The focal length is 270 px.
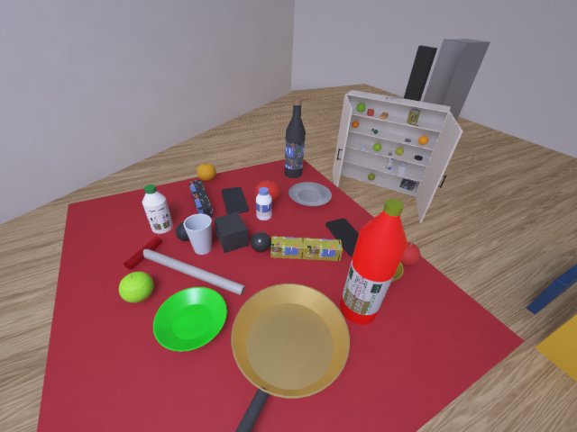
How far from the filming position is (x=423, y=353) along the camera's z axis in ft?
1.89

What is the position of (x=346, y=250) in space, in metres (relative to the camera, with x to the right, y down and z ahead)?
(0.171, 0.102, 0.797)

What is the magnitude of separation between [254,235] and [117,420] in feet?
1.52

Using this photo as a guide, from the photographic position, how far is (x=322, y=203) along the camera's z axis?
0.96 metres

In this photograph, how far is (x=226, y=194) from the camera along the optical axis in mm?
994

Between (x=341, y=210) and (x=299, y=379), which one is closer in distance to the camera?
(x=299, y=379)

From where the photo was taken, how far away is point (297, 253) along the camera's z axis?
2.486 feet

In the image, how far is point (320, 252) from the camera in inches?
29.62

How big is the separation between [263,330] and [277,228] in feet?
1.15

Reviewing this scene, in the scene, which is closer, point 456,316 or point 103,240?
point 456,316

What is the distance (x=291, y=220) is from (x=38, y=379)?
1.43 meters

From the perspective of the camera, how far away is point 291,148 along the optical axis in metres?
1.04

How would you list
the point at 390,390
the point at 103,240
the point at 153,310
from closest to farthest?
the point at 390,390 → the point at 153,310 → the point at 103,240

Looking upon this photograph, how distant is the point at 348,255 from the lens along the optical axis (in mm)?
793

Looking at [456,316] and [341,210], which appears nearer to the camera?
[456,316]

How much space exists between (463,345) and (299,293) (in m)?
0.37

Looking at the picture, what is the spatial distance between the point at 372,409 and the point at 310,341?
16.1 centimetres

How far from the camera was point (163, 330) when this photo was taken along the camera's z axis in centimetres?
57.8

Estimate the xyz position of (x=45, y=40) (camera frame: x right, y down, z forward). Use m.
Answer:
(-1.741, -1.263, 1.948)

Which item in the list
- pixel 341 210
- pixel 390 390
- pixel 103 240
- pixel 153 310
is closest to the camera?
pixel 390 390

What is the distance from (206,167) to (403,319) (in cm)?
82.4

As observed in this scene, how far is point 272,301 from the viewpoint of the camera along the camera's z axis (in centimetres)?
64.5

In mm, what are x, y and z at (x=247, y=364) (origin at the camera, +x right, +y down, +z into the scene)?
(-80, 290, 529)
